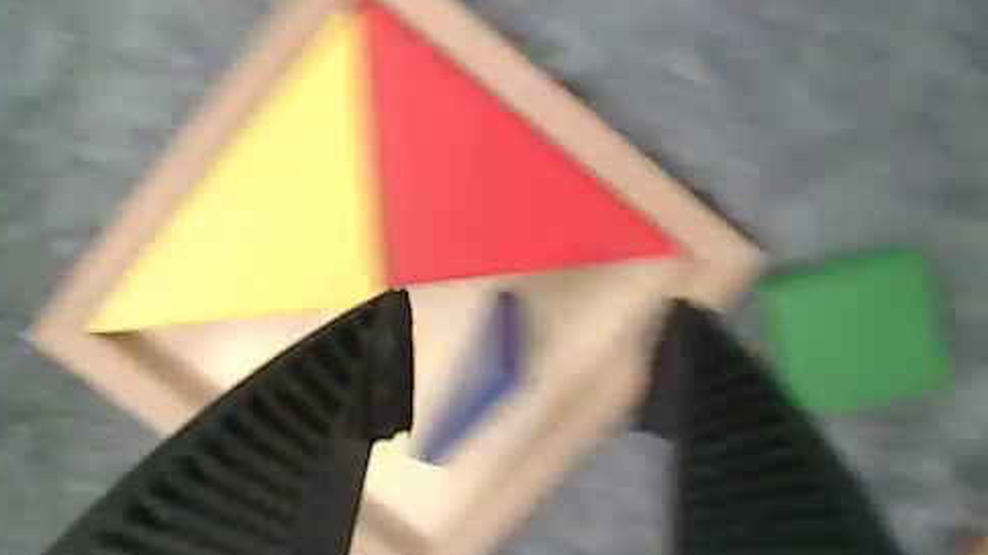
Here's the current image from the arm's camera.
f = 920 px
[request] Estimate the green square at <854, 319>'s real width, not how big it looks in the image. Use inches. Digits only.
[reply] 1.5
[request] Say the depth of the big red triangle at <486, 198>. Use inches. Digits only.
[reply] 8.2
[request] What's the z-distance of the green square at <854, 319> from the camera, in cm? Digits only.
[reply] 21.5
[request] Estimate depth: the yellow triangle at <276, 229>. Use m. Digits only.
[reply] 0.208
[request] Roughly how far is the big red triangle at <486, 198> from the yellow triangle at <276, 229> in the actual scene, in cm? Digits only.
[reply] 4.8
